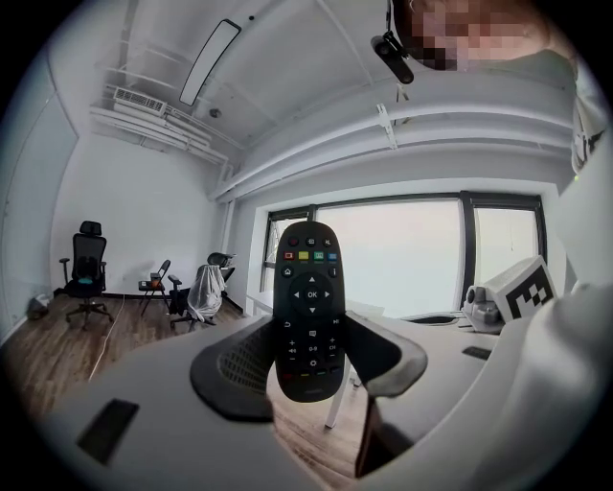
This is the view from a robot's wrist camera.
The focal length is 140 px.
Depth comparison of pixel x=394, y=139 and pixel x=197, y=326: the farther is pixel x=197, y=326.
Of pixel x=368, y=114 and pixel x=234, y=126, the lower depth value goes to pixel x=368, y=114.
The photo places pixel x=183, y=282 at a depth of 2.11 metres.
